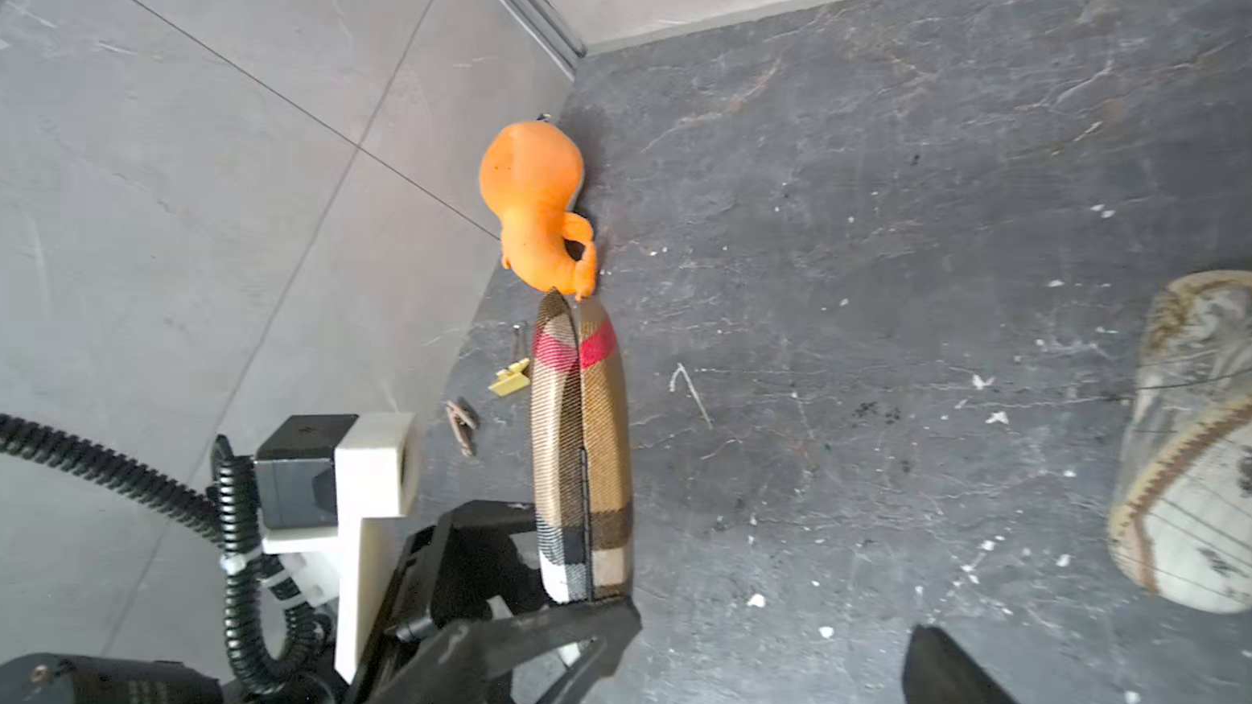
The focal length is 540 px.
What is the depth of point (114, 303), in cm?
49.6
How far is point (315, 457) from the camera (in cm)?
18.7
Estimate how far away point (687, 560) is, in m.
0.42
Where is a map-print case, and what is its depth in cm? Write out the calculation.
Position in the image: (1211, 443)
Edges: (1186, 606), (1241, 271)
Span in the image = sqrt((1241 - 1186)^2 + (606 - 271)^2) = 339 px
Physical span ≈ 15.9 cm
Depth = focal length * physical span / span in the image = 540 * 15.9 / 339 = 25.3 cm
